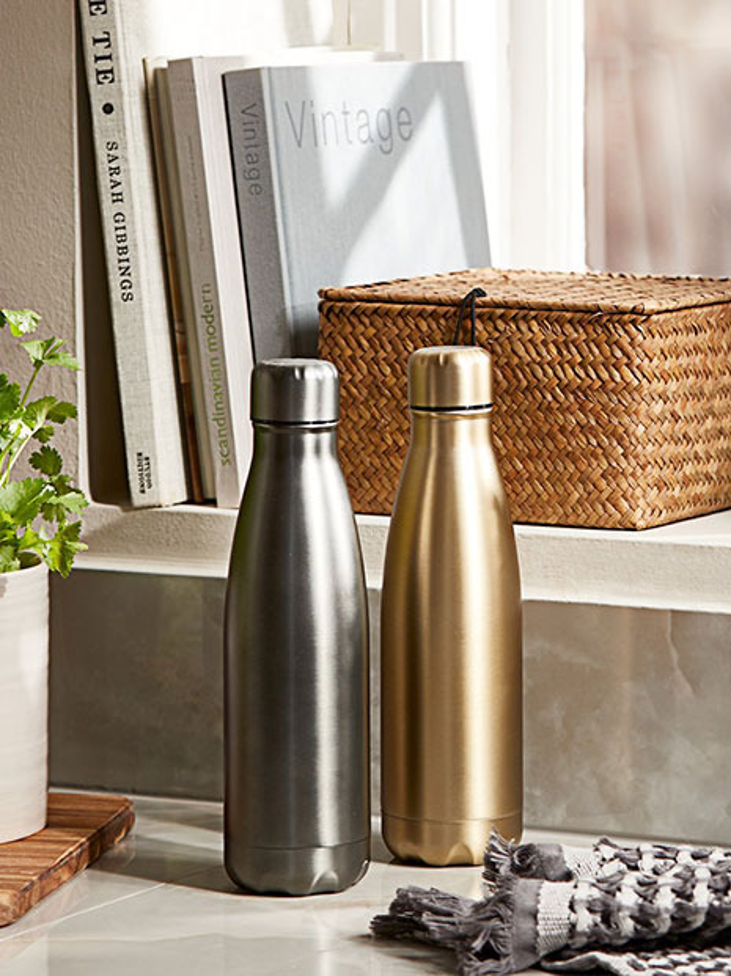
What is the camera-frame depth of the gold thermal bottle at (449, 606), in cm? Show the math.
Edges: (452, 345), (449, 866)
True size parallel to the image plane ≈ 26.6 cm
Size in pixels = √((452 - 449)² + (866 - 345)²) = 521 px
Focal length ≈ 4070 px
Distance from the camera = focal length × true size / size in pixels = 4070 × 26.6 / 521 = 207.8 cm
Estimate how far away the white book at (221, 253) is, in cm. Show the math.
Edges: (377, 51), (218, 507)
True size parallel to the image plane ≈ 26.2 cm
Size in pixels = √((377 - 218)² + (507 - 51)²) = 483 px
Distance from the camera = focal length × true size / size in pixels = 4070 × 26.2 / 483 = 220.8 cm
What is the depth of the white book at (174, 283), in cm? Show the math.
Edges: (154, 63), (202, 503)
True size parallel to the image plane ≈ 24.2 cm
Size in pixels = √((202 - 154)² + (503 - 63)²) = 443 px
Distance from the camera = focal length × true size / size in pixels = 4070 × 24.2 / 443 = 222.3 cm
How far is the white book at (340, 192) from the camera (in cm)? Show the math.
Edges: (314, 64), (314, 356)
True size parallel to the image plane ≈ 16.1 cm
Size in pixels = 356 - 64 = 292 px
Distance from the camera = focal length × true size / size in pixels = 4070 × 16.1 / 292 = 224.4 cm
